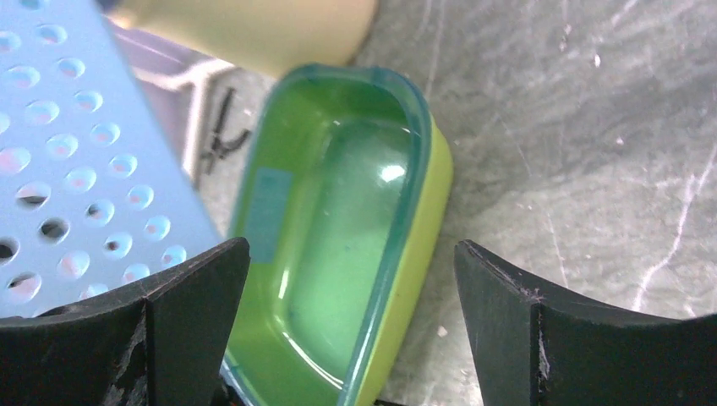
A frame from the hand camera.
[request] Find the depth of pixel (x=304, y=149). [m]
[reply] approx. 0.487 metres
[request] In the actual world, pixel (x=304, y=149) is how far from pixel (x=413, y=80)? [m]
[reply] approx. 0.170 metres
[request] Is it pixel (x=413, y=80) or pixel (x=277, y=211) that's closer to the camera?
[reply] pixel (x=413, y=80)
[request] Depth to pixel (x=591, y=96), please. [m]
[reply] approx. 0.283 metres
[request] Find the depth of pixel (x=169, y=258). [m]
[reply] approx. 0.158 metres
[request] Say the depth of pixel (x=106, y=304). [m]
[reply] approx. 0.079 metres
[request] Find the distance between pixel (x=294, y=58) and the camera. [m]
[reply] approx. 0.437 metres
